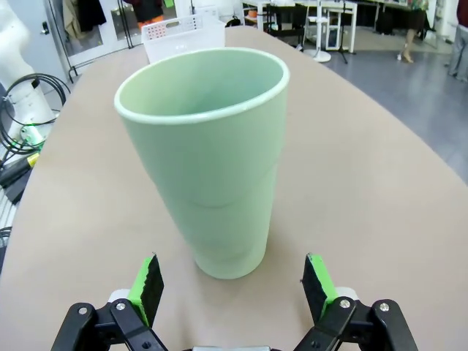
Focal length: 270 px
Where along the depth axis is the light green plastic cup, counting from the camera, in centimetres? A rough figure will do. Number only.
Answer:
10
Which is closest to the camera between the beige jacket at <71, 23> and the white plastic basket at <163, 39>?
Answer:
white plastic basket
